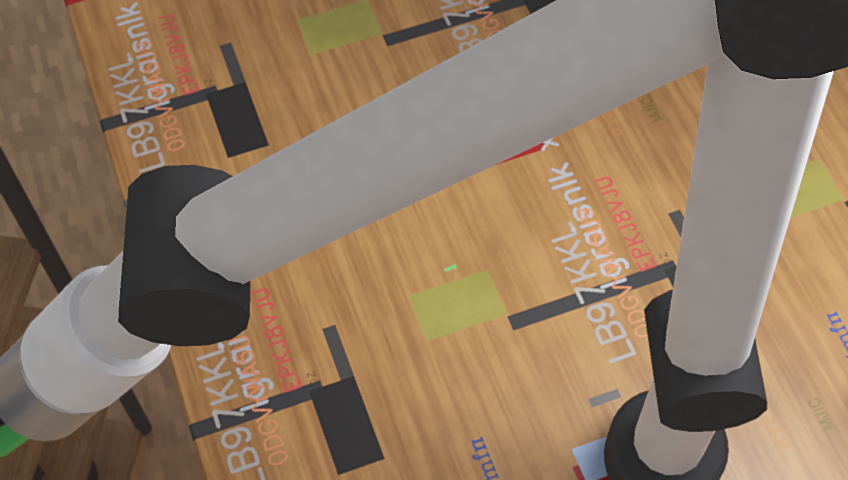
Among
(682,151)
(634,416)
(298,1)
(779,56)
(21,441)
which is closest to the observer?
(779,56)

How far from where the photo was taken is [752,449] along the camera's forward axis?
848 millimetres

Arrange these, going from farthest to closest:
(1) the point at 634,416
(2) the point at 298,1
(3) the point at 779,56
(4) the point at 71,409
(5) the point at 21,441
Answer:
(2) the point at 298,1 → (1) the point at 634,416 → (5) the point at 21,441 → (4) the point at 71,409 → (3) the point at 779,56

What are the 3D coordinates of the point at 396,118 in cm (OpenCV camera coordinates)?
(-1.0, -4.6, 48.9)

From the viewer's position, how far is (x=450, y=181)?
0.498m

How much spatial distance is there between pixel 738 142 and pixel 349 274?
46.9 cm

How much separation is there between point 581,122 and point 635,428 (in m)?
0.396

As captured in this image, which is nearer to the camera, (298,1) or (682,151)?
(682,151)

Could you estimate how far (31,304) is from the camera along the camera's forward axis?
182.3cm

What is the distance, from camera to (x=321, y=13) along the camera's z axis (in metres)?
1.034

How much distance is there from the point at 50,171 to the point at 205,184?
1.436 metres

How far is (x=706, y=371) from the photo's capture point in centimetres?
66.5

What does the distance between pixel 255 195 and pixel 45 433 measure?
0.234 metres

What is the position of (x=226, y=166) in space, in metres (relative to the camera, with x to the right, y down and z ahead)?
(-0.147, -0.055, 0.964)

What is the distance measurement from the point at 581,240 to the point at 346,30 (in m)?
0.260

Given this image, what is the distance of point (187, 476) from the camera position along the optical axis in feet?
5.560

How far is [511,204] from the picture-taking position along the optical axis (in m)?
0.943

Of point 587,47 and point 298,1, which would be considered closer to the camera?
point 587,47

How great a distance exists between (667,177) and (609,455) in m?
0.235

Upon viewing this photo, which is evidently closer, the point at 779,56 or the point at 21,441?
the point at 779,56

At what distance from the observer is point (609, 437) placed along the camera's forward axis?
82.0cm

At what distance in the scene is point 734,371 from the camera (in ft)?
2.200

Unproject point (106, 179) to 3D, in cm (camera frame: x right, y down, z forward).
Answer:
(-47.3, -9.0, 192.4)
